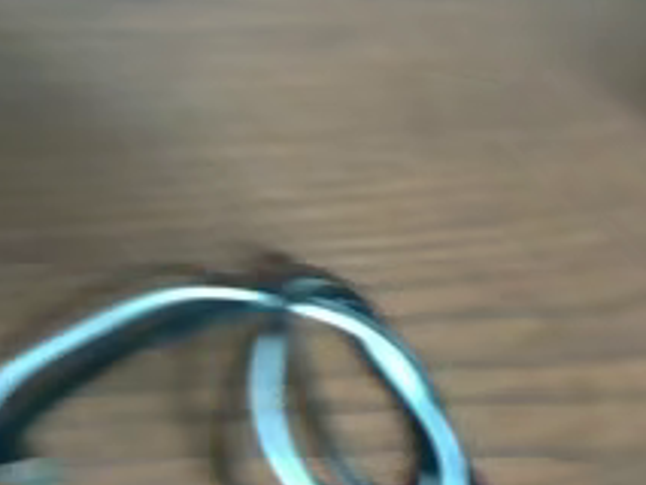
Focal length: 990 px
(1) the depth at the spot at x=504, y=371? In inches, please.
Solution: 13.4 in
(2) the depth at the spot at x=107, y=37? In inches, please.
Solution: 13.4 in
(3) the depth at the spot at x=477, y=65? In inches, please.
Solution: 15.3 in
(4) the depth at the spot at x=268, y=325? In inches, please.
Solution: 12.5 in
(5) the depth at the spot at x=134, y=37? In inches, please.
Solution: 13.5 in
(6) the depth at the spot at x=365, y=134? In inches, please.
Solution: 14.1 in
